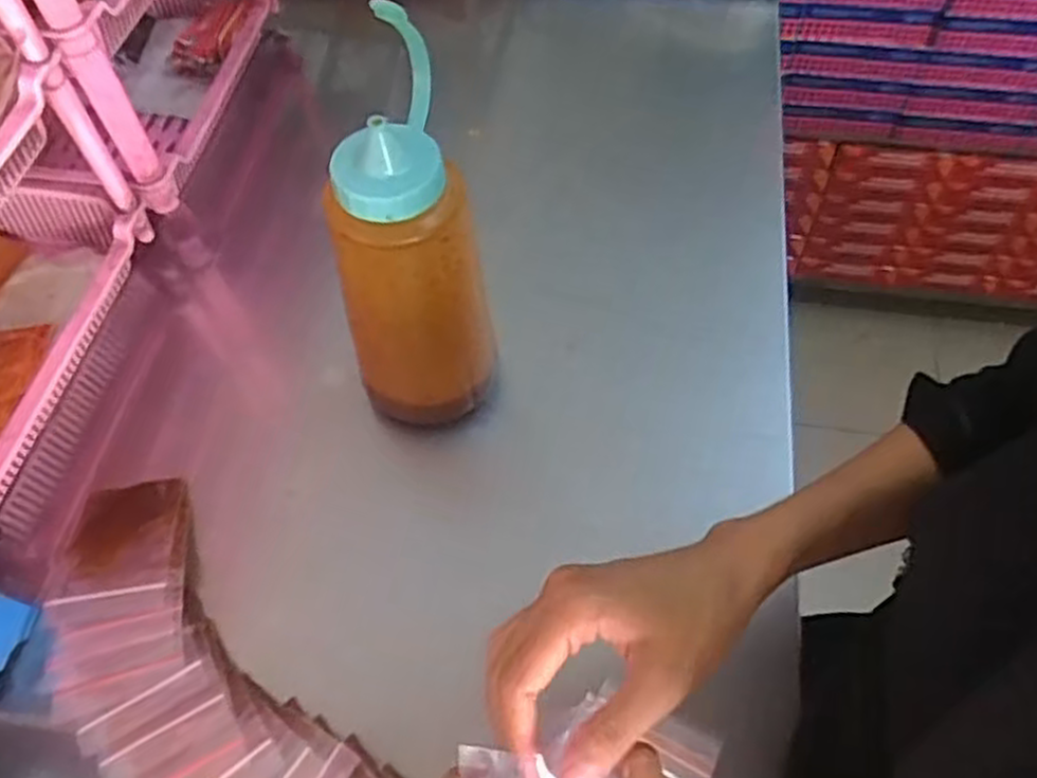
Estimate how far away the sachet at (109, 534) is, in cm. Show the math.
Edge pixels: (57, 561), (189, 561)
Actual size ≈ 8.3 cm
Apparent size = 189 − 57 = 132 px
Focal length ≈ 810 px
Depth = focal length × actual size ÷ apparent size = 810 × 8.3 ÷ 132 = 50.9 cm
